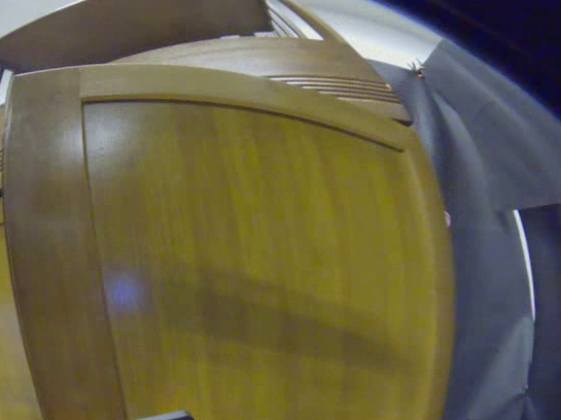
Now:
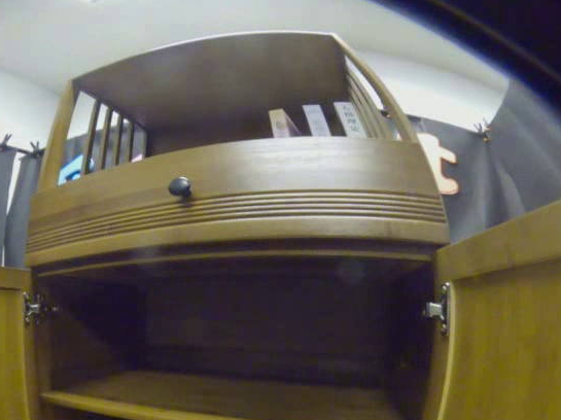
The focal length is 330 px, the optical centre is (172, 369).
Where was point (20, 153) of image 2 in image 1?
out of view
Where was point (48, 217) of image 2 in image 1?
out of view
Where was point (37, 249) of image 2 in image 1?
out of view
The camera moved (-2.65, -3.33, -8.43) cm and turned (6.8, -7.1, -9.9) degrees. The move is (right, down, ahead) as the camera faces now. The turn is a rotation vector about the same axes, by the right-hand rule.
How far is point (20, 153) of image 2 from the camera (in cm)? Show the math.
Same point in image 1: out of view, so can't triangulate
Estimated depth ≈ 110.7 cm
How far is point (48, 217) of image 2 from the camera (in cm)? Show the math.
Same point in image 1: out of view, so can't triangulate
Estimated depth ≈ 41.7 cm
